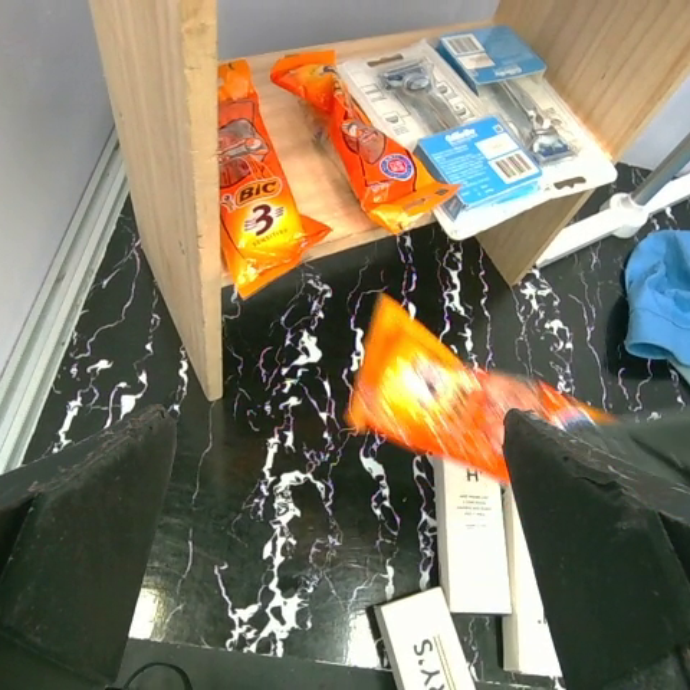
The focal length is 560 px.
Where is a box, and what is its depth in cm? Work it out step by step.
Position in the image: (470, 516)
Endpoints: (438, 539), (504, 533)
Span in pixels = sqrt((504 - 438)^2 + (539 - 533)^2) = 66 px
Physical span: about 6.1 cm
Depth = focal length * physical span / span in pixels = 560 * 6.1 / 66 = 51.8 cm
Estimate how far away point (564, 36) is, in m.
0.50
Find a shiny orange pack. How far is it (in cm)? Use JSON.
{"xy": [394, 187], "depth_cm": 39.7}
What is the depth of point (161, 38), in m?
0.24
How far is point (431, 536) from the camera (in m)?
0.54
